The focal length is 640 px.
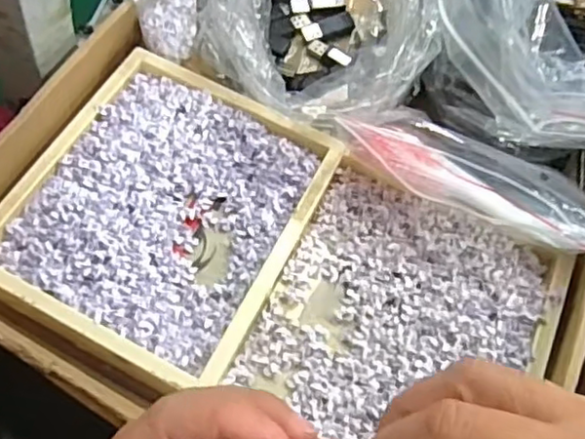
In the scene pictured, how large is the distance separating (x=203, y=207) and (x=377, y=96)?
0.450 feet

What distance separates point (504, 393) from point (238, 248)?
0.746 ft

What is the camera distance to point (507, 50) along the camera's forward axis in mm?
381

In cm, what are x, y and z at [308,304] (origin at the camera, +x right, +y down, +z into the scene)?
(0.9, 5.2, 39.1)

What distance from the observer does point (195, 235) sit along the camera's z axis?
0.403 m

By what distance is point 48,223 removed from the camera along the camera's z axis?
14.58 inches

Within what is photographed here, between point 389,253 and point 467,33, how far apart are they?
5.64 inches

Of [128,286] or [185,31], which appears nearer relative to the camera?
[128,286]

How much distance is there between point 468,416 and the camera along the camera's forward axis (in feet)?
0.607

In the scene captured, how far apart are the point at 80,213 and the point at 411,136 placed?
20.7 cm

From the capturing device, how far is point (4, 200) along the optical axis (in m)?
0.376

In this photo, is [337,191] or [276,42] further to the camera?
[276,42]

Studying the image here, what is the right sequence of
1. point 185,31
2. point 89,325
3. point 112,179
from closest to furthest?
point 89,325, point 112,179, point 185,31

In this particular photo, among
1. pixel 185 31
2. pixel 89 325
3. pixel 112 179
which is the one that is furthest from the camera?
pixel 185 31

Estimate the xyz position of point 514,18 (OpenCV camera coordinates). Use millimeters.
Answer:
(125, -114, 373)

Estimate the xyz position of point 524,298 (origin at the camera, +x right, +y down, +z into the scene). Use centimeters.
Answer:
(13.6, 4.6, 39.4)

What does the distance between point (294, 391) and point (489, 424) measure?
0.636ft

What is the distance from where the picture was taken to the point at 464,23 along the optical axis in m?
0.403

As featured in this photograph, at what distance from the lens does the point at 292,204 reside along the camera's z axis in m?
0.412

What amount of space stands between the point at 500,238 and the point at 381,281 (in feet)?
0.267

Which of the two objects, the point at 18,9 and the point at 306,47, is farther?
the point at 306,47

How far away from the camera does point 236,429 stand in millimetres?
202

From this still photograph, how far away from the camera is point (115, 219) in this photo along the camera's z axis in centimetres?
38.1
